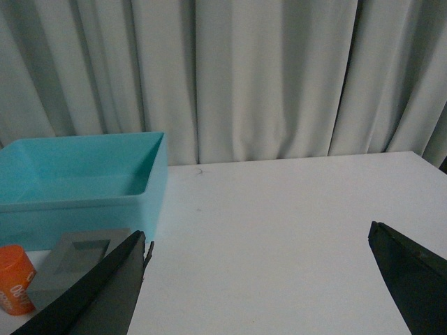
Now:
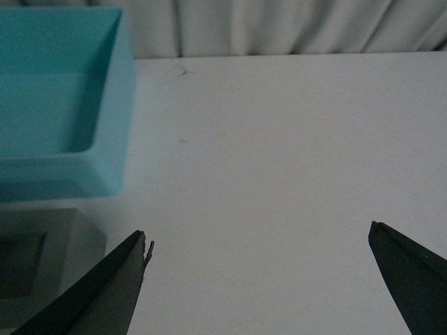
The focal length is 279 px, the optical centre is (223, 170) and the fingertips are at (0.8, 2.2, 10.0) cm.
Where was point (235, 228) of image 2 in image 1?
[237, 261]
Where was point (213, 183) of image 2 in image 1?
[220, 233]
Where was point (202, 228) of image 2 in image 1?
[212, 261]
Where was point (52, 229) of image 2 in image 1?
[113, 238]
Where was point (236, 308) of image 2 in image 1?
[238, 314]
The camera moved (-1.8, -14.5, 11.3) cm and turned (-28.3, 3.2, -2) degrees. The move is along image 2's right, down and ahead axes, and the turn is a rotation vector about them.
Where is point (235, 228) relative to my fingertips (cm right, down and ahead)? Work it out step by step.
Same point in image 1: (237, 261)
Lens distortion: small
Without the rotation = (237, 261) rotated by (28.3, -3.2, 2) degrees = (220, 120)
Shift in y = 120 - 228 = -108 px
Pixels from centre = 120 - 170 = -50 px
Depth = (focal length * move down - pixels from centre * move ahead) / shift = (279 * (-14.5) - (-50) * 11.3) / (-108) = (-4045.5 - (-565)) / (-108) = -3480.5 / (-108) = 32.2 cm
Right of the camera = (x - centre x) * depth / focal length = (235 - 223) * 32.2 / 279 = 1.4 cm
Down from the camera = (y - centre y) * depth / focal length = (228 - 170) * 32.2 / 279 = 6.7 cm
Offset = (right, down, depth) - fingertips = (1.4, 6.7, 32.2) - (0.8, 2.2, 10.0) = (0.6, 4.5, 22.2) cm
Between the fingers? no
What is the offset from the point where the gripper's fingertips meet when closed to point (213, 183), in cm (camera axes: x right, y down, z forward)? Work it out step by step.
Same point in image 1: (220, 233)
Lens distortion: small
Without the rotation = (220, 233) rotated by (28.3, -3.2, 2) degrees = (204, 92)
Shift in y = 92 - 183 = -91 px
Pixels from centre = 92 - 170 = -78 px
Depth = (focal length * move down - pixels from centre * move ahead) / shift = (279 * (-14.5) - (-78) * 11.3) / (-91) = (-4045.5 - (-881.4)) / (-91) = -3164.1 / (-91) = 34.8 cm
Right of the camera = (x - centre x) * depth / focal length = (213 - 223) * 34.8 / 279 = -1.2 cm
Down from the camera = (y - centre y) * depth / focal length = (183 - 170) * 34.8 / 279 = 1.6 cm
Offset = (right, down, depth) - fingertips = (-1.2, 1.6, 34.8) - (0.8, 2.2, 10.0) = (-2.0, -0.6, 24.8) cm
Between the fingers? no
